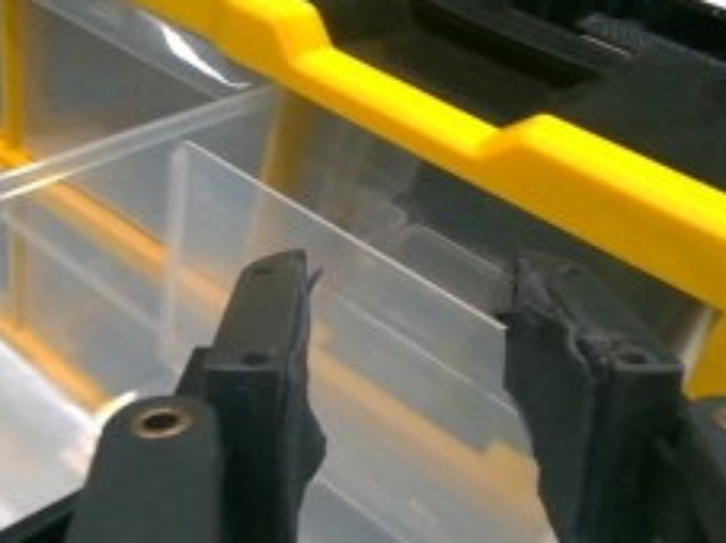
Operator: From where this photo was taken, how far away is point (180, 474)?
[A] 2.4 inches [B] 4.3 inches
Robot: A
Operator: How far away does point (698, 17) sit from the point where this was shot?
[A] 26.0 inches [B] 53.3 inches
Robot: B
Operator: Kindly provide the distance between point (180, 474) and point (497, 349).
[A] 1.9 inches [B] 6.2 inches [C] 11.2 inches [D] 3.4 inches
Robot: D
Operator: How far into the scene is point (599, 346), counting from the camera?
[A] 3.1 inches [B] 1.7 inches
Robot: A
